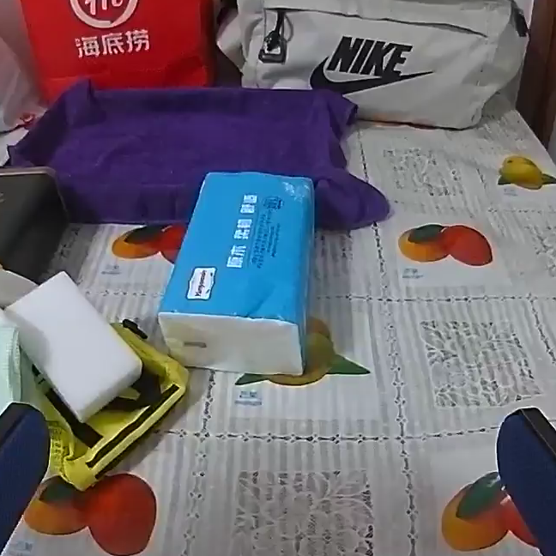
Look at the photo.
Prompt: Which object, the blue tissue pack at column 232, row 311 or the grey Nike bag at column 413, row 47, has more distance to the camera?
Response: The grey Nike bag, it's more distant.

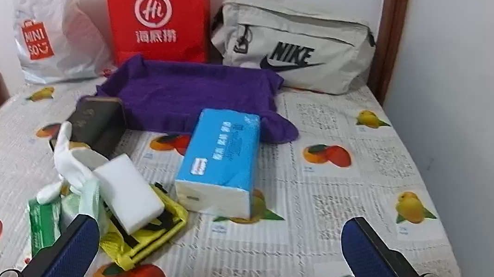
Prompt: Which object, the purple towel at column 164, row 95 or the blue tissue pack at column 216, row 175, has more distance to the camera?
Response: The purple towel, it's more distant.

